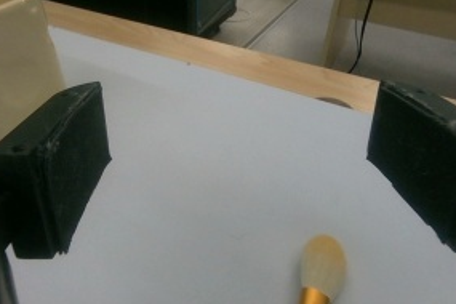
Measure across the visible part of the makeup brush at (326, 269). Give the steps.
Real size ≈ 2.2 cm
Edge pixels: (301, 269), (344, 270)
Apparent size = √((344 - 301)² + (270 - 269)²) = 43 px
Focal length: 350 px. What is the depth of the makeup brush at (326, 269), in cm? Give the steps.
Depth = focal length · real size / apparent size = 350 · 2.2 / 43 = 17.9 cm
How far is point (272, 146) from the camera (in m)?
0.27
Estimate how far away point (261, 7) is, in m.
2.43
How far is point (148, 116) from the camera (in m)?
0.30
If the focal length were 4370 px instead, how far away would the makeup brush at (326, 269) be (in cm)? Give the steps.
Depth = focal length · real size / apparent size = 4370 · 2.2 / 43 = 223.6 cm
